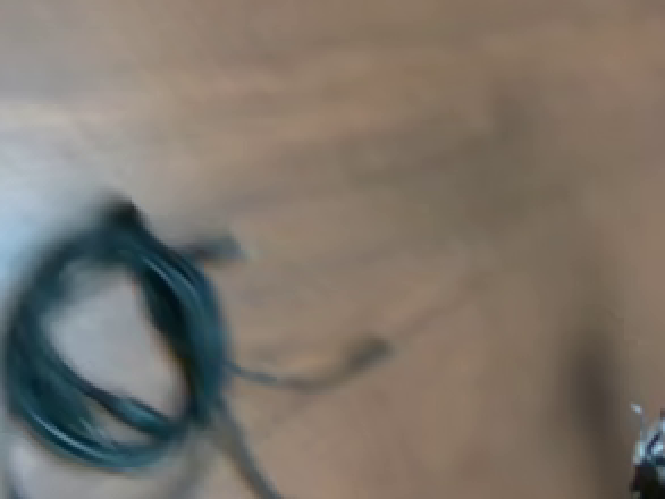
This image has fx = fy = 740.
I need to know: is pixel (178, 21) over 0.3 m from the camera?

Yep.

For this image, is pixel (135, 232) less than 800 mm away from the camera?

Yep.

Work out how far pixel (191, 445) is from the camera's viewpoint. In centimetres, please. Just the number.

36.7

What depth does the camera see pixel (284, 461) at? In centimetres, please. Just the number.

39.4

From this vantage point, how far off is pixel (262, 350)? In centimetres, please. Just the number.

40.1

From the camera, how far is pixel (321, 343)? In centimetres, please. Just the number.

42.1

